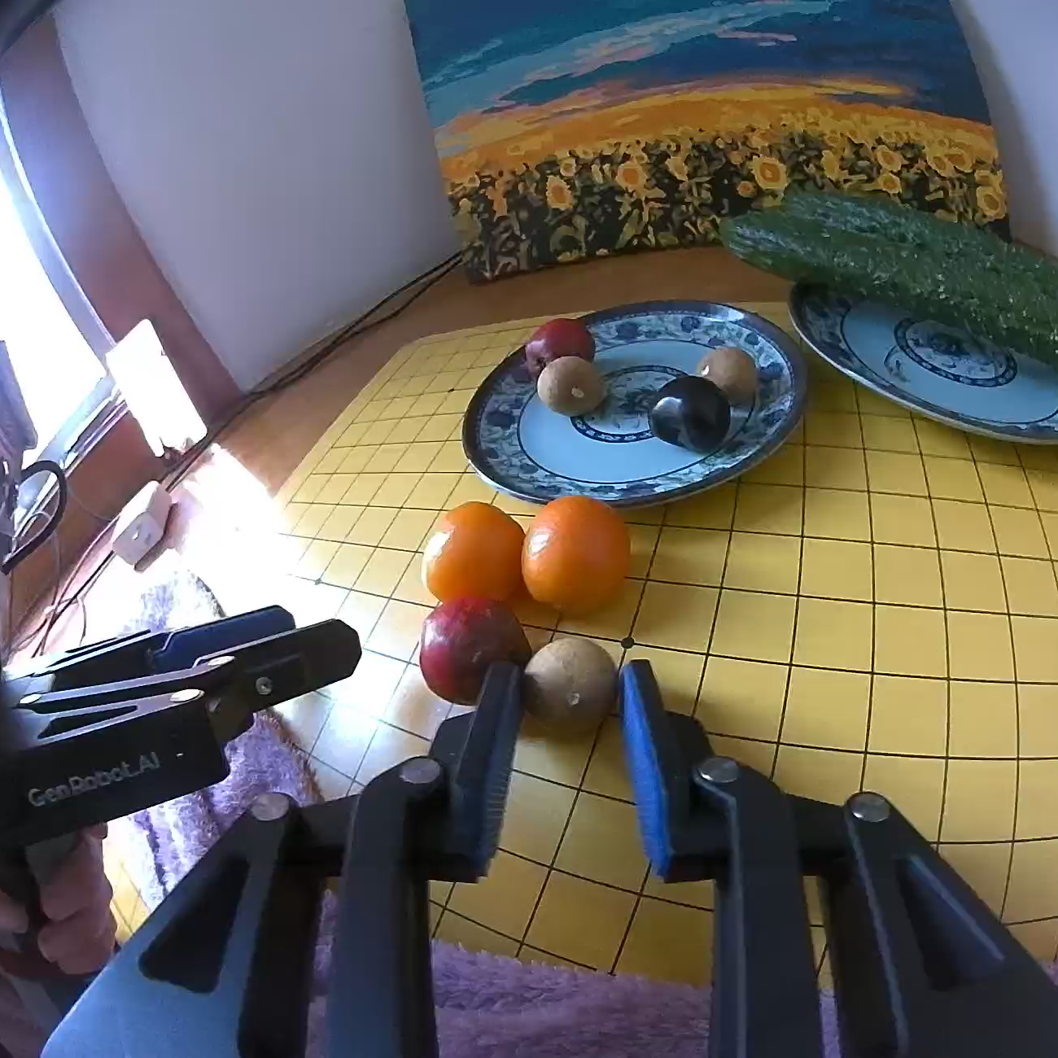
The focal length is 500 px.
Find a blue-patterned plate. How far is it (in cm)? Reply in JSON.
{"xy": [533, 453], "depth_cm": 20.3}
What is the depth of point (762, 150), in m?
0.276
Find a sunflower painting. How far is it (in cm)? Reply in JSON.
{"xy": [614, 126], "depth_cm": 29.5}
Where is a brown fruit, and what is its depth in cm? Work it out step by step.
Position in the image: (570, 684)
Edge pixels: (570, 637), (570, 733)
Size in the image = 733 - 637 = 96 px
Real size: about 2.4 cm
Depth = focal length * real size / size in the image = 500 * 2.4 / 96 = 12.5 cm
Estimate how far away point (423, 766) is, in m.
0.078
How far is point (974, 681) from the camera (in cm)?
10.1
